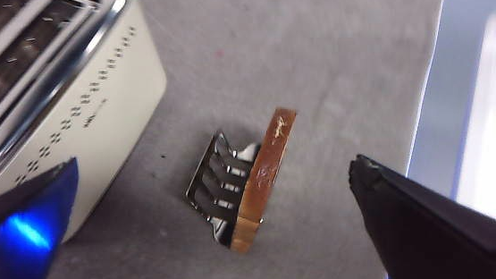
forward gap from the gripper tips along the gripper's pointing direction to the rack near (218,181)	250 millimeters
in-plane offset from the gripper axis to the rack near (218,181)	right 2 millimeters; down 170 millimeters
